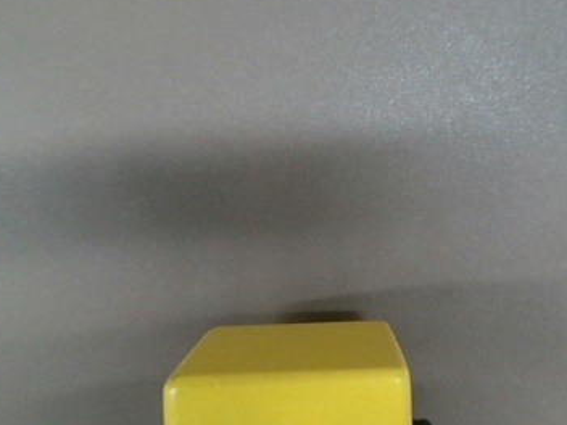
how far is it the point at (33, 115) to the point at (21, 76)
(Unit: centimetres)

1.1cm

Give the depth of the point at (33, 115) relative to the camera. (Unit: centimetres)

18.3cm

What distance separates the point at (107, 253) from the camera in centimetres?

18.6cm

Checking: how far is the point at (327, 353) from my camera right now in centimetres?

13.9cm

